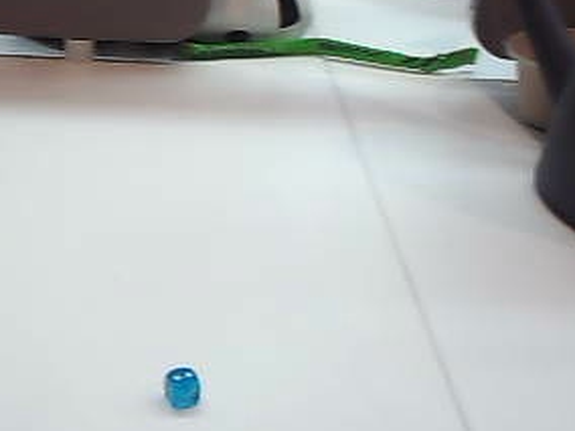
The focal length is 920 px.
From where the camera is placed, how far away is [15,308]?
40.9 cm

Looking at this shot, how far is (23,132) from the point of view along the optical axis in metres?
0.573

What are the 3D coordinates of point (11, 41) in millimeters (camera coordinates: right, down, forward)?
(-223, -141, 719)

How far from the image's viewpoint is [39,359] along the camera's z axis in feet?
1.252

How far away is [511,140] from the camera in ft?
2.088

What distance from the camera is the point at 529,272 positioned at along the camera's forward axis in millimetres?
490

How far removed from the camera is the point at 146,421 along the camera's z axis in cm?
35.8

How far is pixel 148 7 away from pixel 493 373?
0.387 meters

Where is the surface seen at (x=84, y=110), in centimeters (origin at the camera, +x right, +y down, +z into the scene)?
(-13.8, -7.1, 61.2)

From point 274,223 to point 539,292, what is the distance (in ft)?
0.442

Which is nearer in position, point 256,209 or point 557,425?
point 557,425

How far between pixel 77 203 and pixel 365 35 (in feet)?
1.291

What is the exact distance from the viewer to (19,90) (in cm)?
63.4

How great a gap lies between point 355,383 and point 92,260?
143mm

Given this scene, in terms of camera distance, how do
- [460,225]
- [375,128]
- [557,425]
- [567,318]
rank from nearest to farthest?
1. [557,425]
2. [567,318]
3. [460,225]
4. [375,128]

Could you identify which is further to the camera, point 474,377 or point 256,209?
point 256,209

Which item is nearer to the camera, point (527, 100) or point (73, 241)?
point (73, 241)

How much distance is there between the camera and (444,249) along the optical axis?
50.1cm

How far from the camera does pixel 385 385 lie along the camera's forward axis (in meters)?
0.396

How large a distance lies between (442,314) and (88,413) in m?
0.175

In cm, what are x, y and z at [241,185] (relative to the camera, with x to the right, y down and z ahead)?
(-2.6, -1.8, 54.0)

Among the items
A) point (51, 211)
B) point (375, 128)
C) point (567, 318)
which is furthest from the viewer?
point (375, 128)
